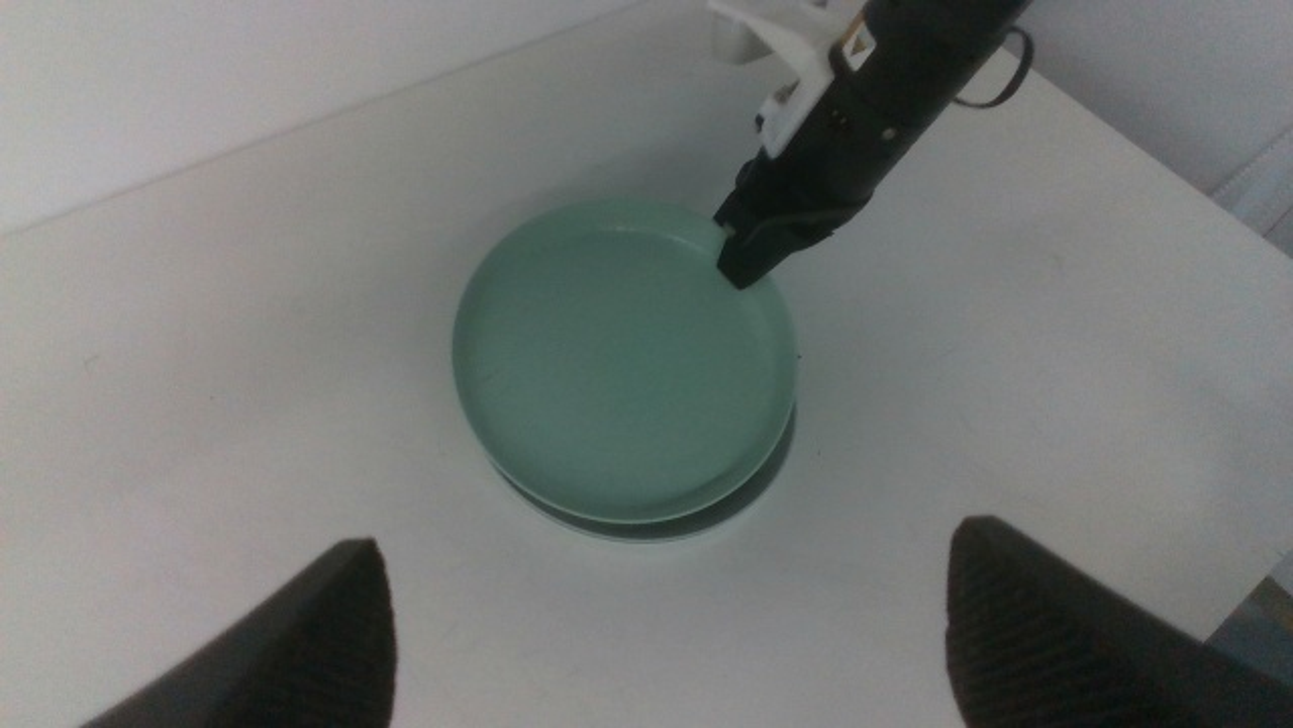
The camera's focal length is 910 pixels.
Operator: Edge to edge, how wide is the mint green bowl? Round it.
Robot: 8 in
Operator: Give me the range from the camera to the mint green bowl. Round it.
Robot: 22 in
